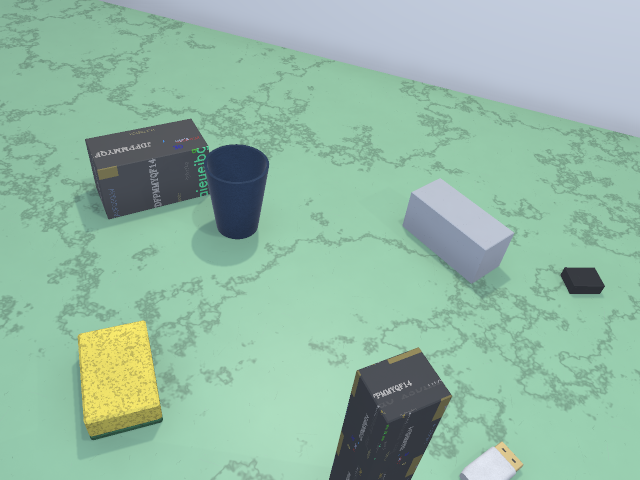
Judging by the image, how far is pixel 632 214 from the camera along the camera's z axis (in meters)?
0.75

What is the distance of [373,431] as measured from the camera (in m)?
0.33

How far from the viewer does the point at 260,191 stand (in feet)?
2.01

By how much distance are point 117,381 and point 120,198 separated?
0.787 feet

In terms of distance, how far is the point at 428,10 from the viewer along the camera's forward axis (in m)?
0.87

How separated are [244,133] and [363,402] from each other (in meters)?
0.55

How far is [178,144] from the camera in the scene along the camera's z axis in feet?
2.13

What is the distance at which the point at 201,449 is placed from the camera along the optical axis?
476mm

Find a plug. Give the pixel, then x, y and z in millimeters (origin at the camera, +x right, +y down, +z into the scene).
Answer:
(493,465), at (145, 189, 478)

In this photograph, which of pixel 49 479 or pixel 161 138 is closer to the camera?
pixel 49 479

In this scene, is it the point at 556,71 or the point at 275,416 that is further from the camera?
the point at 556,71

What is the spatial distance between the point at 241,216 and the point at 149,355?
188 mm

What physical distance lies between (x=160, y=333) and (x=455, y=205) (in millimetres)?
347

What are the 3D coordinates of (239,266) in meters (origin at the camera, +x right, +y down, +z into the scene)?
(-0.088, 0.029, 0.624)

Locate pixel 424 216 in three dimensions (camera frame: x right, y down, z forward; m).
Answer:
(0.120, -0.027, 0.655)

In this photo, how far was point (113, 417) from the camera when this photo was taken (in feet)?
1.50

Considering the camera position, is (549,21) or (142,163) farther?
(549,21)

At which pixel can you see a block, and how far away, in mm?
(582, 280), 637 mm

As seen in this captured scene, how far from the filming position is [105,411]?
18.07 inches
